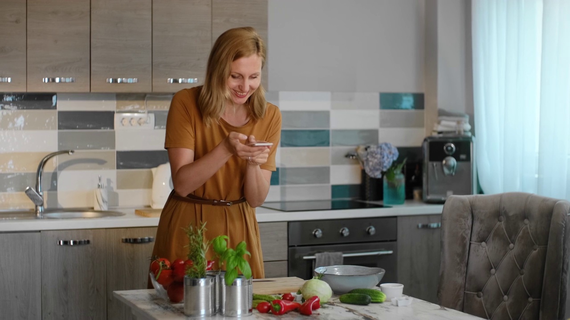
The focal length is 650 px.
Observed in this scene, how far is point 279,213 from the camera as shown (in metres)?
3.38

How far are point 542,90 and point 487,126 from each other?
53 centimetres

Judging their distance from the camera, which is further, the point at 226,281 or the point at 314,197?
the point at 314,197

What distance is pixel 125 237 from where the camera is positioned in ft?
10.3

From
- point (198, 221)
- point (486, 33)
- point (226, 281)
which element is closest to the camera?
point (226, 281)

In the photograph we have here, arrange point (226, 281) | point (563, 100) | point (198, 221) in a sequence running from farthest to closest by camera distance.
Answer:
1. point (563, 100)
2. point (198, 221)
3. point (226, 281)

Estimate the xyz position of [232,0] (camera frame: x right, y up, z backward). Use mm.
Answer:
(-289, 883, -3568)

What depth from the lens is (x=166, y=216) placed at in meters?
2.25

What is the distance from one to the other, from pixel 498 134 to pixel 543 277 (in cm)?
167

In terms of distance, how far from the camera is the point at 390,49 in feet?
13.9

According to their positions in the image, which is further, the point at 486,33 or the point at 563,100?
the point at 486,33

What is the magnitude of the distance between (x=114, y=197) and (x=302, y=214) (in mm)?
1113

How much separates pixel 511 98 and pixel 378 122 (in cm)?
88

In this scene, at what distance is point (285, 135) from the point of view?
4.02m

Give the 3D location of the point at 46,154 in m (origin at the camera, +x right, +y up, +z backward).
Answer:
(-1.34, 0.03, -3.61)

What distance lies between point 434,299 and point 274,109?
2014 mm

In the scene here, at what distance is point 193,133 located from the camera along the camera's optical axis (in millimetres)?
2176

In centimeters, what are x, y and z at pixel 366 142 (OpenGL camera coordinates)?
(53, 11, -419)

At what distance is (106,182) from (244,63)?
1854 mm

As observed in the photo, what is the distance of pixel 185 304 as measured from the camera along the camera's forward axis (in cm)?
162

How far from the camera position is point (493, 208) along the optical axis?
8.07ft

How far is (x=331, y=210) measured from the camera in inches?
137
